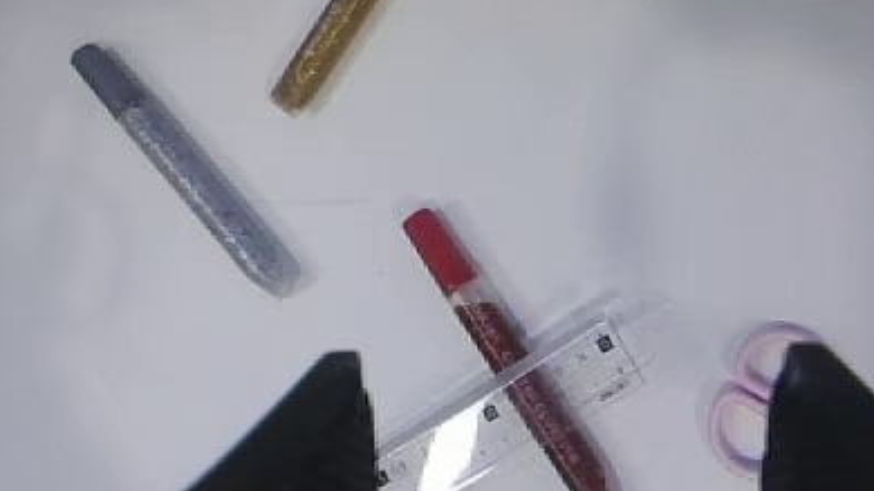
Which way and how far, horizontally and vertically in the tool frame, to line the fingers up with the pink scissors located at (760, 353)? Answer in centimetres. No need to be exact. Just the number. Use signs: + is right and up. (7, -15)
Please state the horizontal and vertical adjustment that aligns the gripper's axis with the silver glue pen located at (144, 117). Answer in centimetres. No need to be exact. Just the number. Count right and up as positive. (-16, -10)
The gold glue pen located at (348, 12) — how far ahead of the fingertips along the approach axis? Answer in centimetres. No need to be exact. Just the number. 31
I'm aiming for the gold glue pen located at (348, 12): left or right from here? left
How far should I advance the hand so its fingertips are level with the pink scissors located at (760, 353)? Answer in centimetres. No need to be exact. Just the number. 22
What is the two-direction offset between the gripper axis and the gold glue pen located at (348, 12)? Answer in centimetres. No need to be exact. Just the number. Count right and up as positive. (-8, -5)
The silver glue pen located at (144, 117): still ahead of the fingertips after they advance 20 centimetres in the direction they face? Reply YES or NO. YES
